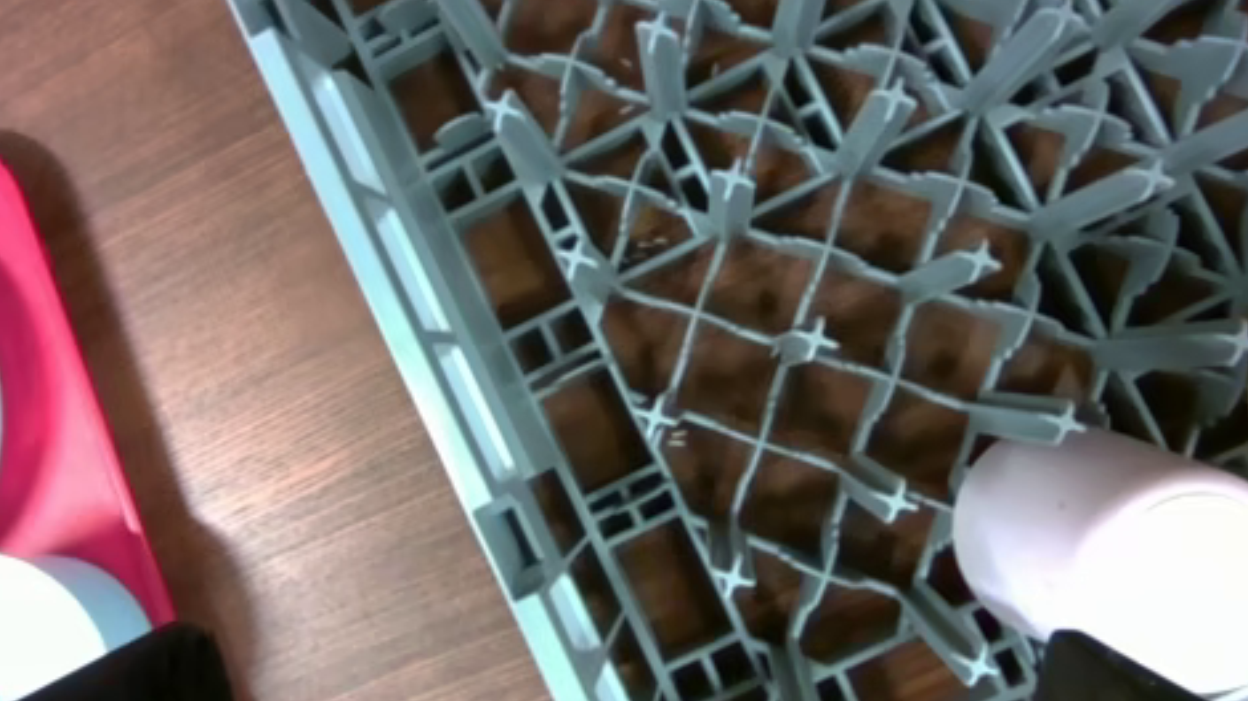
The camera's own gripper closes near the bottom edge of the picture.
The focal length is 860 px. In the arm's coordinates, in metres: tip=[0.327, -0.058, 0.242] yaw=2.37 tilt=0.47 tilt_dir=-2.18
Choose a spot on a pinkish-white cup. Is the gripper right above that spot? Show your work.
Pinkish-white cup: at (1121, 543)
Where the gripper would land: (672, 465)
Gap right in the image ≈ 0.114 m
Gap up in the image ≈ -0.007 m
Image right, in the arm's axes = (cos(yaw), sin(yaw)) = (cos(2.37), sin(2.37)) = (-0.717, 0.697)
Image up, in the arm's axes = (-sin(yaw), cos(yaw)) = (-0.697, -0.717)
Move = gap right · image right + gap up · image up = 0.114 · (-0.717, 0.697) + (-0.007) · (-0.697, -0.717) = (-0.077, 0.084) m
Target = tip + move = (0.327, -0.058) + (-0.077, 0.084) = (0.250, 0.026) m
Distance to move = √((-0.077)² + 0.084²) = 0.114 m
Lined up (within 0.02 m)? 0.114 ≥ 0.02, so no
